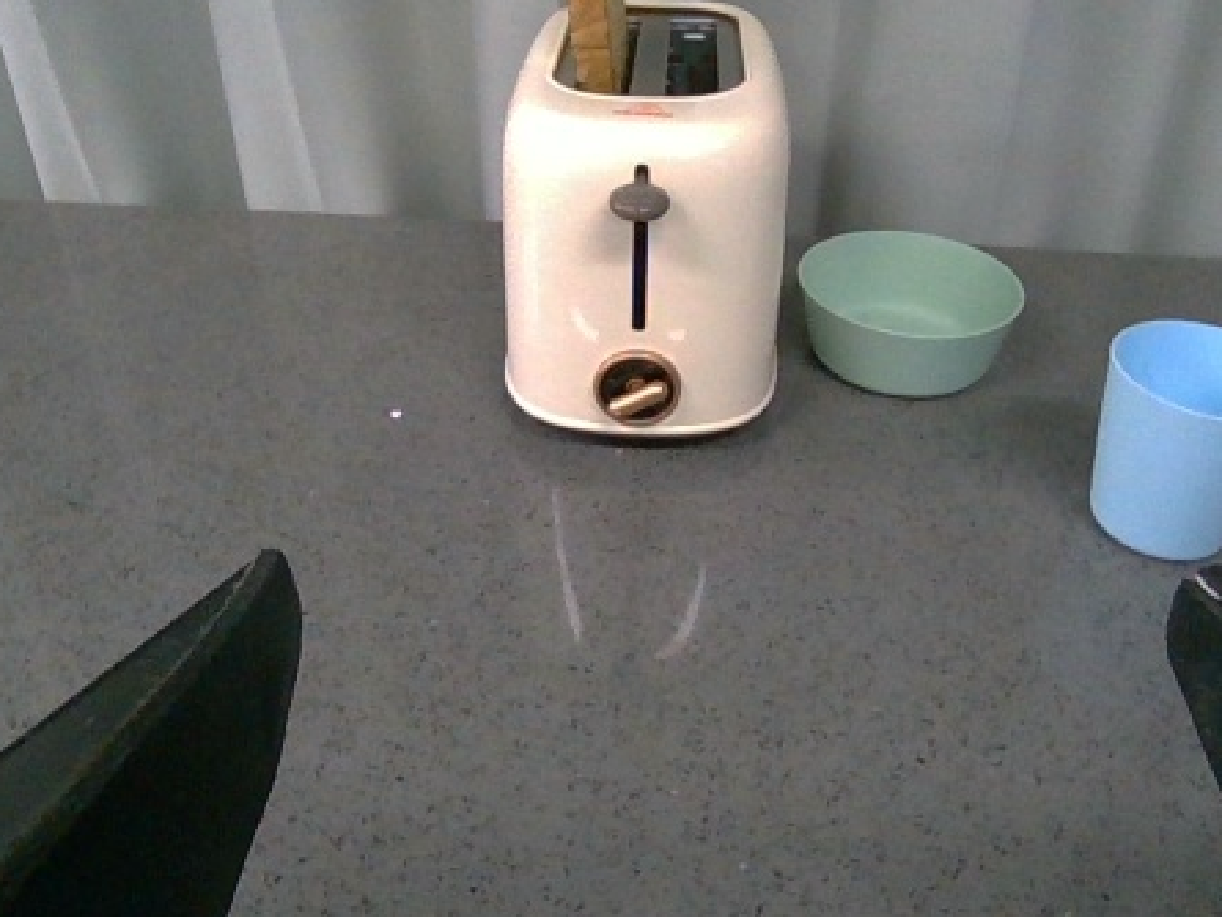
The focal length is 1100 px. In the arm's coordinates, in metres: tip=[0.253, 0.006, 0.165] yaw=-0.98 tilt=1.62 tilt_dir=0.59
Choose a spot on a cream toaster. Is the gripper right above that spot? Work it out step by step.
Cream toaster: pixel (643, 229)
Spot straight below the gripper: below the image
Gap right in the image ≈ 0.001 m
Gap up in the image ≈ 0.352 m
Image right, in the arm's axes = (cos(yaw), sin(yaw)) = (cos(-0.98), sin(-0.98)) = (0.557, -0.830)
Image up, in the arm's axes = (-sin(yaw), cos(yaw)) = (0.830, 0.557)
Move = gap right × image right + gap up × image up = 0.001 × (0.557, -0.830) + 0.352 × (0.830, 0.557) = (0.293, 0.195) m
Goal = tip + move = (0.253, 0.006) + (0.293, 0.195) = (0.546, 0.201) m
Distance to move = √(0.293² + 0.195²) = 0.352 m
Lined up (within 0.02 m)? 0.352 ≥ 0.02, so no
